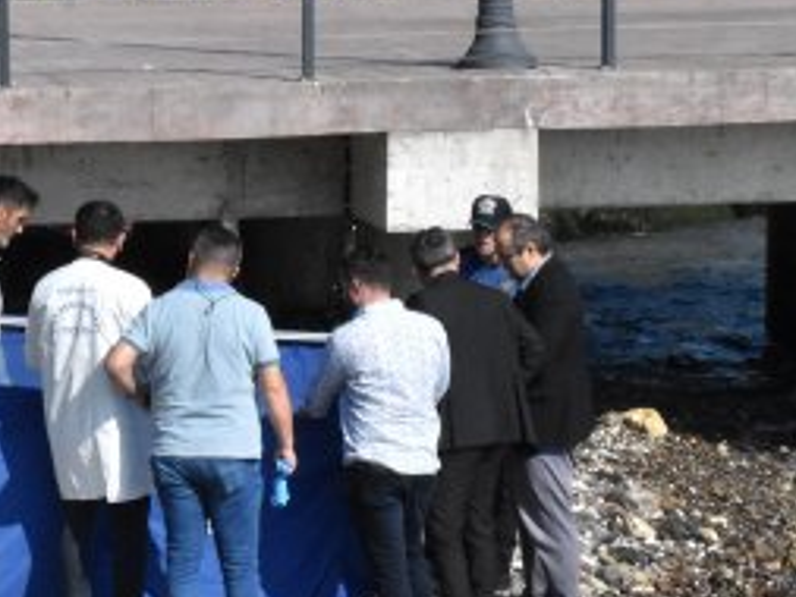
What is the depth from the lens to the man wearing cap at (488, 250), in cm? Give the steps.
Edge pixels: (484, 194), (491, 288)
Actual size across the line of sight ≈ 36.4 cm
Size in the image = sqrt((491 - 484)^2 + (288 - 194)^2) = 94 px
Focal length ≈ 3320 px
Depth = focal length * actual size / size in the image = 3320 * 36.4 / 94 = 1285.6 cm
